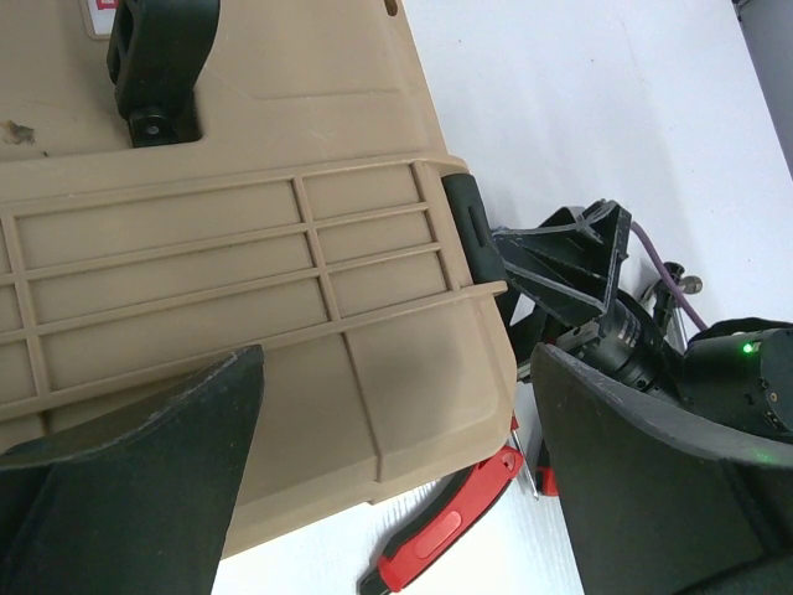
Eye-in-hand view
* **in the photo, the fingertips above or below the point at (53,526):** above
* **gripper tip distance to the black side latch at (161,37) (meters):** 0.110
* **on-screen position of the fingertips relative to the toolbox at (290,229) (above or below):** below
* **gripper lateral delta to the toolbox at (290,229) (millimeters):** left 34
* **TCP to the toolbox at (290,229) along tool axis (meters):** 0.038
